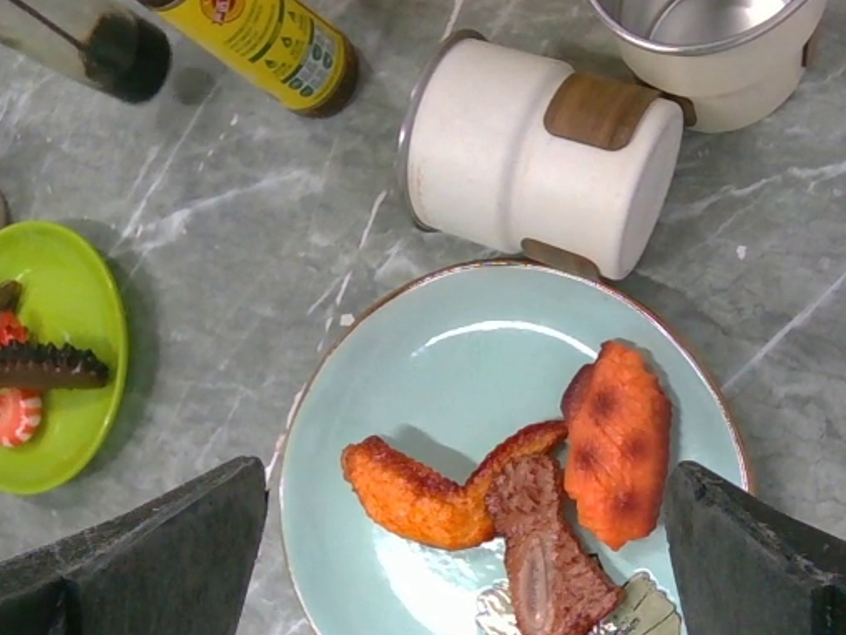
<question>Pick right or left: which way should the green plate at (35, 253) move to be centred horizontally in this photo?
a: right b: left</question>
<answer>a</answer>
<question>On the image's horizontal axis, does the white cup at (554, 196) fall left or right of the green plate at (35, 253)?
a: left b: right</question>
<answer>b</answer>
<question>Going by the image alone, is the green plate at (35, 253) on the right or the left of the light blue plate at (451, 369)?
a: right b: left</question>
<answer>b</answer>
<question>In screen terms, is the light blue plate at (451, 369) up or down from the white cup?
a: down b: up</question>
<answer>a</answer>
<question>Is it true that advancing the gripper 60 centimetres would make its fingertips overshoot the green plate at (35, 253)?
a: Yes b: No</question>
<answer>a</answer>
<question>If the green plate at (35, 253) is your reference, is the light blue plate at (451, 369) up or down in this image?
a: down b: up</question>
<answer>a</answer>
<question>Tell me whether the white cup has to head closer to the camera or farther from the camera to reach the green plate at (35, 253).
a: closer b: farther</question>
<answer>b</answer>
